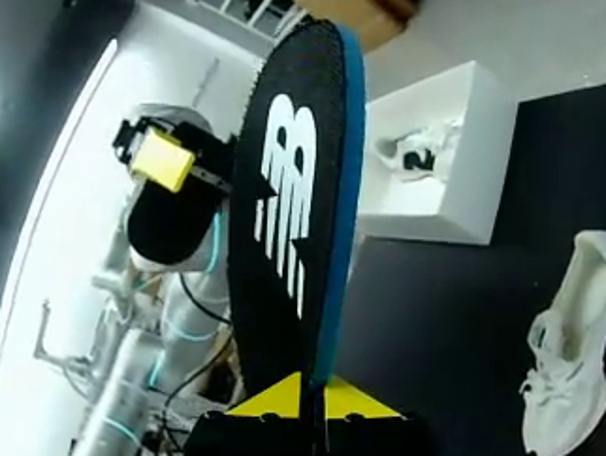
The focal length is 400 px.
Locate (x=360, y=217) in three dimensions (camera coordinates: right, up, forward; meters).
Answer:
(0.117, 0.021, 0.808)

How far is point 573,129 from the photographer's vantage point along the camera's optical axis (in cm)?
54.9

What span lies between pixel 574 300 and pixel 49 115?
5.11 meters

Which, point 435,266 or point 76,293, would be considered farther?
point 76,293

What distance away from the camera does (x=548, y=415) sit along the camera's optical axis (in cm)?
36.5

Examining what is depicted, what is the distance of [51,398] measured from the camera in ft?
12.92

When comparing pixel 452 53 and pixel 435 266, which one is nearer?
pixel 435 266

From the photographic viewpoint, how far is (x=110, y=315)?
5.693ft

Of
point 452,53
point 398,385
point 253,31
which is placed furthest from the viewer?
point 253,31

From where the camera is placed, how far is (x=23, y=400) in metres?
3.81

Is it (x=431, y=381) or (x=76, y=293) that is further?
(x=76, y=293)

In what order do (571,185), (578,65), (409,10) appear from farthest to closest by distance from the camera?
(409,10) → (578,65) → (571,185)

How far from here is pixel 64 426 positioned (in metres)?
3.98

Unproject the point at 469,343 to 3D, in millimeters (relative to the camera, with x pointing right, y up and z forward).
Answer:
(272, -190, 595)

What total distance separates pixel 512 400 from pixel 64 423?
533.8 centimetres

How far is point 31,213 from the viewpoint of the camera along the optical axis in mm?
3922

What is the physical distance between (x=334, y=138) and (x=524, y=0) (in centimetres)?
256.7

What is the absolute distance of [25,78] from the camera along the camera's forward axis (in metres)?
3.70

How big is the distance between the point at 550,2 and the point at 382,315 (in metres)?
2.04

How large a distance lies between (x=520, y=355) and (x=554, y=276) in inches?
5.02

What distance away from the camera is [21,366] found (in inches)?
151.15

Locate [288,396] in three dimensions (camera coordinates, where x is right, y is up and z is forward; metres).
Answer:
(-0.004, -0.045, 0.100)

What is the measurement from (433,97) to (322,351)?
0.77 m
